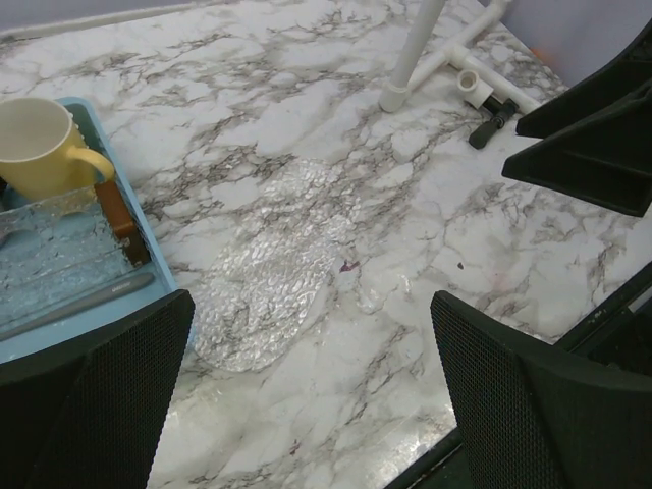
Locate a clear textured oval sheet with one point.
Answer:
(280, 265)

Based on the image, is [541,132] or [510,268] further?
[510,268]

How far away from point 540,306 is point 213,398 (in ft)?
1.334

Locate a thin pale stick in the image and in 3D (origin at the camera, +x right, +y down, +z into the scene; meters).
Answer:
[87,302], at (-0.245, 0.053, 0.400)

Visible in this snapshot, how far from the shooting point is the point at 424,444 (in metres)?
0.403

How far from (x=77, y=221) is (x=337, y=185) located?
30.3 centimetres

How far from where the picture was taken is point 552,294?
517mm

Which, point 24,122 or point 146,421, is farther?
point 24,122

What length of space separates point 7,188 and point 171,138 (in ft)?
0.605

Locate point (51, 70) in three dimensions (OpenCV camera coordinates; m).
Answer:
(-0.368, -0.236, 0.522)

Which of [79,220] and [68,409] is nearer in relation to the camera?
[68,409]

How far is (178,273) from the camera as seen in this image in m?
0.433

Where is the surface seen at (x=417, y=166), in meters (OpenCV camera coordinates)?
(0.125, -0.119, 0.571)

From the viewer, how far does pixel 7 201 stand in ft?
1.344

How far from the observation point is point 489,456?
98mm

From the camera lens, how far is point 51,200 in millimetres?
368

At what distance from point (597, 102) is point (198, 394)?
0.421m

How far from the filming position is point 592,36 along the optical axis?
0.701 m

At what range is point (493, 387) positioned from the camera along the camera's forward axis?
0.096m

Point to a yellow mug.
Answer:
(41, 143)
